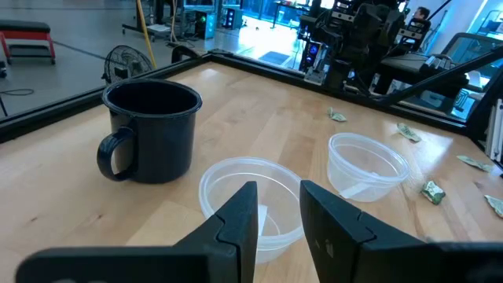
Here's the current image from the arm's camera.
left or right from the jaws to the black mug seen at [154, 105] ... Left.
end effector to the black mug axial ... 22.6 centimeters.
